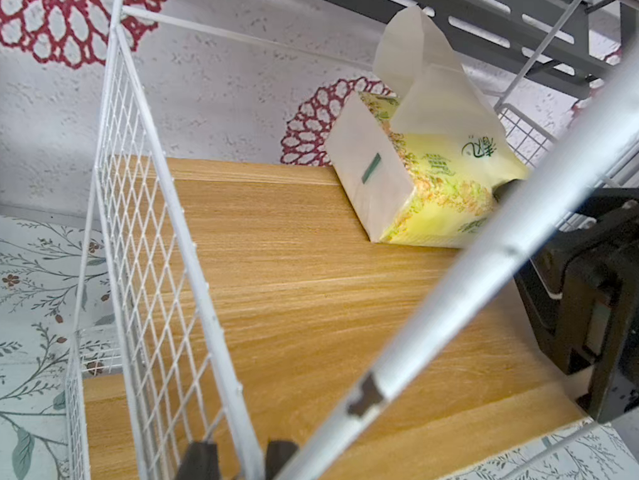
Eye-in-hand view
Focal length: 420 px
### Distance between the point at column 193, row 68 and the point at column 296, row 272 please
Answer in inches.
12.5 inches

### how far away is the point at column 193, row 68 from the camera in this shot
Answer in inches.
17.0 inches

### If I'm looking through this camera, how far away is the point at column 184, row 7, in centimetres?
38.9 centimetres

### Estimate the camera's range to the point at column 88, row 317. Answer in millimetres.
402 millimetres

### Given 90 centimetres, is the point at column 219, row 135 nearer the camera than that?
Yes

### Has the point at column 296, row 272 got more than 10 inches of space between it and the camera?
No

